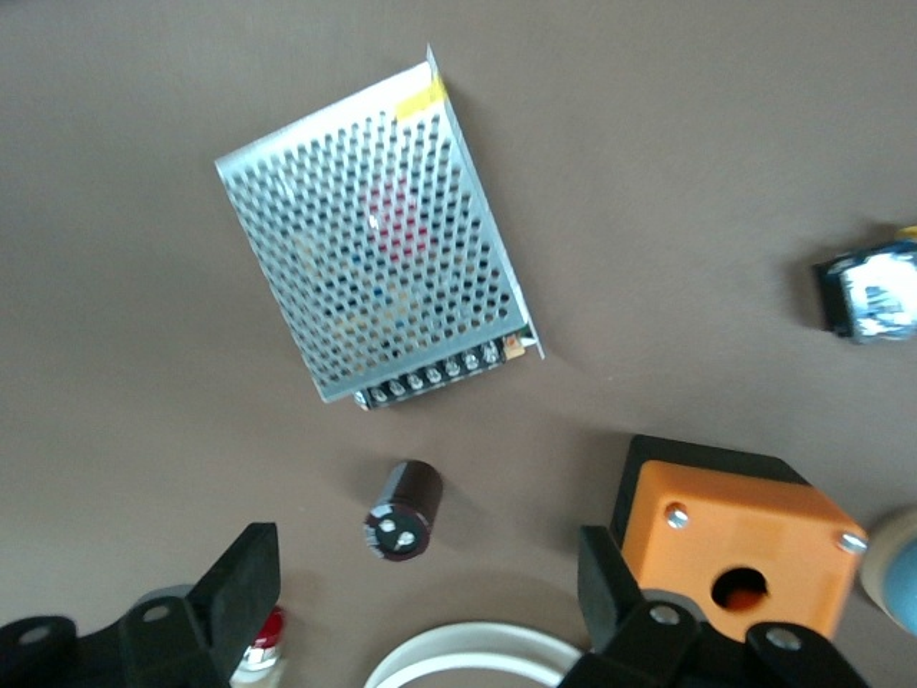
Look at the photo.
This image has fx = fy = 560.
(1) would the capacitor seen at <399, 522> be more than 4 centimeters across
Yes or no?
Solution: No
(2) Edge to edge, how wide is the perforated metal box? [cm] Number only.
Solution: 9.5
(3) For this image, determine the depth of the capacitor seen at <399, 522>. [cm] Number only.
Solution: 23.9
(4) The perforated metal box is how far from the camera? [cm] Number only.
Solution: 21.8
